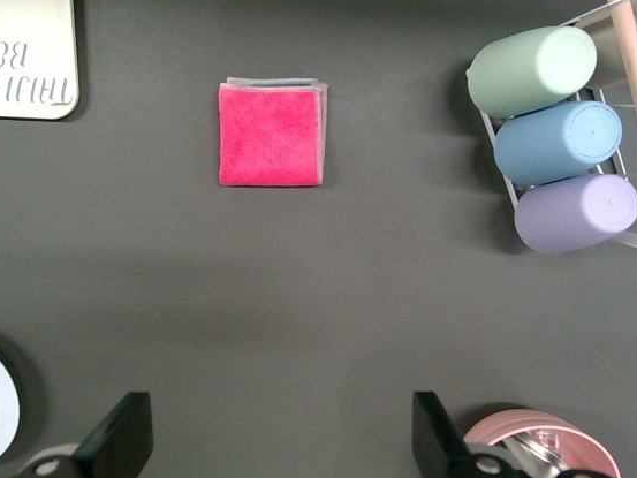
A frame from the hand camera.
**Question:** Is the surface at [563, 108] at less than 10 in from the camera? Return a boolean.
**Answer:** false

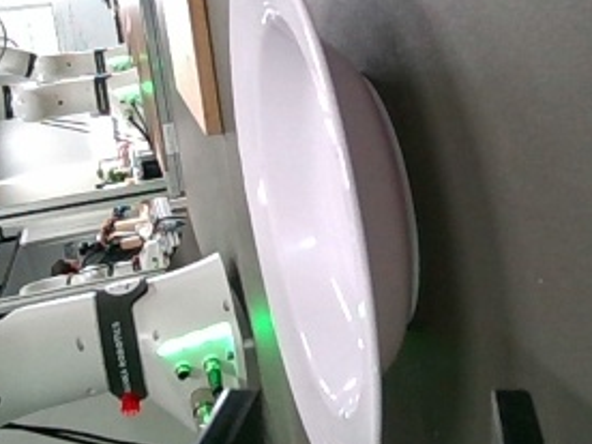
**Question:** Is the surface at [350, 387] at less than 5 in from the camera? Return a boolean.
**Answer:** false

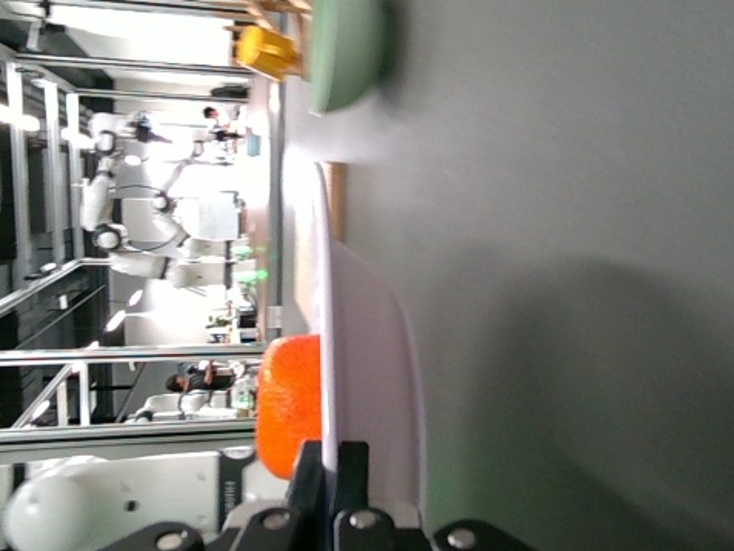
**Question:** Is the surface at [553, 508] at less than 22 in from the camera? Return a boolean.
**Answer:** true

